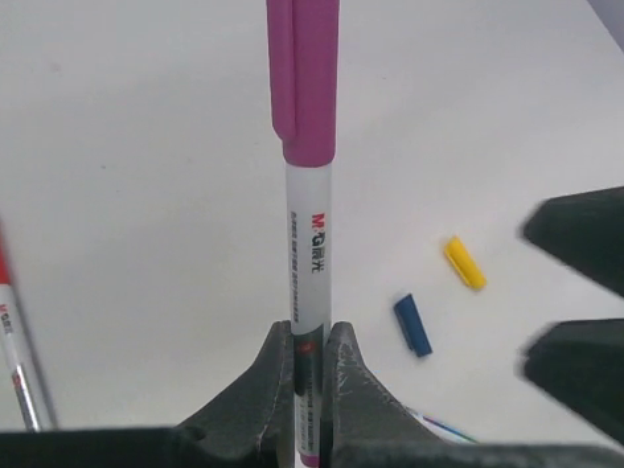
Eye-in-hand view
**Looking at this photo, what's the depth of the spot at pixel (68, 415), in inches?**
10.0 inches

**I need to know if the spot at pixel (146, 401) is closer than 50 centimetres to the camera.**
Yes

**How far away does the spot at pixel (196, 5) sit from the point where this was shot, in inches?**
14.8 inches

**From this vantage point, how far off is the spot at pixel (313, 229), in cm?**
11.2 centimetres

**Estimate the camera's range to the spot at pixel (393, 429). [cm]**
7.9 centimetres

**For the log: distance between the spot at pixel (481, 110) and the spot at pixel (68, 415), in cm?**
38.2 centimetres

